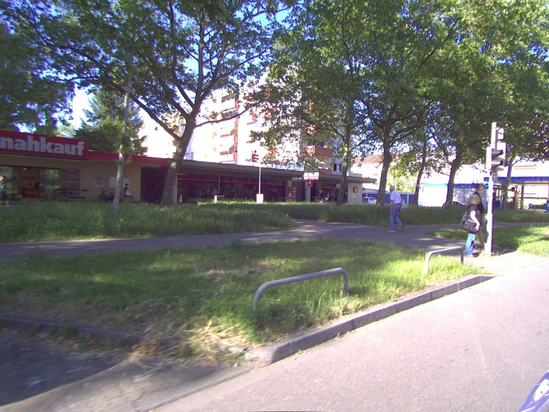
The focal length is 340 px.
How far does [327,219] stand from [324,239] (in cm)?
788

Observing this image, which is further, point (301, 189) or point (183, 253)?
point (301, 189)

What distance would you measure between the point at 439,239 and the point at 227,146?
47574 mm

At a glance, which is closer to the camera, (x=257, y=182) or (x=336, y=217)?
(x=336, y=217)

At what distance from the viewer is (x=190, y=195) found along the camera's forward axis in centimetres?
3257

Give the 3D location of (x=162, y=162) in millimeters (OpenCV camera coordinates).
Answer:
(-9313, -3477, 28679)

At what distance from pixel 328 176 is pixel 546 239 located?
31.4 metres

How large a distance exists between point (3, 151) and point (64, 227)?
59.6 ft

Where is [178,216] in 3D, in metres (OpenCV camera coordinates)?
(-3.18, 0.34, 11.49)

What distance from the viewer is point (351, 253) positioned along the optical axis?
24.7 ft

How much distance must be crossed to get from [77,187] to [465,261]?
27375 millimetres

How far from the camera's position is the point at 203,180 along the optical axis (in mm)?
33399

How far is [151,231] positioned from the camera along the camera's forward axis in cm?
963

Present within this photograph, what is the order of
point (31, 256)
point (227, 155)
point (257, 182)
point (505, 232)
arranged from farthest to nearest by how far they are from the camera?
point (227, 155) > point (257, 182) > point (505, 232) > point (31, 256)

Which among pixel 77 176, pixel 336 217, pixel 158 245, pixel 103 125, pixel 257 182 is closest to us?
pixel 158 245

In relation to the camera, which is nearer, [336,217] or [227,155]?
[336,217]

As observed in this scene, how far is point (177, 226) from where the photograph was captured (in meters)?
10.2

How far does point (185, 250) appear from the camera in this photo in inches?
281

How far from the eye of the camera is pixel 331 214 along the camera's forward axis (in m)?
17.6

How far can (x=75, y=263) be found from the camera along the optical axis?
567 cm

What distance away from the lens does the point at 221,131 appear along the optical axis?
56.9 metres

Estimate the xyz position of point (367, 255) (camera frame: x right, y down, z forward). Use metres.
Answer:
(2.04, 1.06, 7.43)

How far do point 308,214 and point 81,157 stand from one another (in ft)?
56.3
